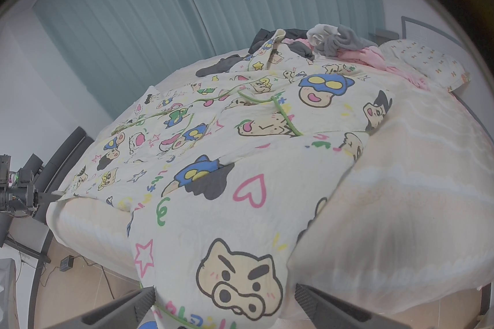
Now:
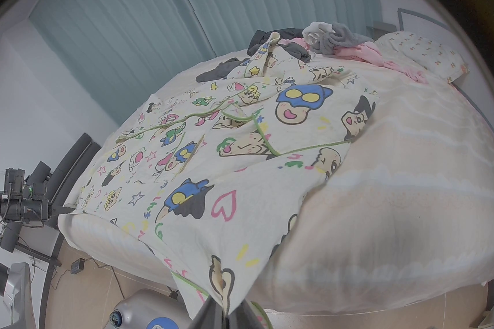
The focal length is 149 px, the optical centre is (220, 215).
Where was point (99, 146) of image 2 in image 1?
[92, 140]
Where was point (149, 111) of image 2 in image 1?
[147, 102]
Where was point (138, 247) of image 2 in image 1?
[127, 246]
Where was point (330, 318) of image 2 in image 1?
hidden
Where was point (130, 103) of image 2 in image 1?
[127, 98]
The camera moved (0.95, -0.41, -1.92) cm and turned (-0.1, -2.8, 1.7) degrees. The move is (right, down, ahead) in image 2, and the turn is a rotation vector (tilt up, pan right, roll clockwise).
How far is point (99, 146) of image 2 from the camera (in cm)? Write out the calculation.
Same point in image 1: (92, 140)
Lens distortion: too large to triangulate
Estimated depth ≈ 154.2 cm
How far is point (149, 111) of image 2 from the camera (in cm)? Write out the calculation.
Same point in image 1: (147, 102)
Lens distortion: too large to triangulate
Estimated depth ≈ 39.6 cm
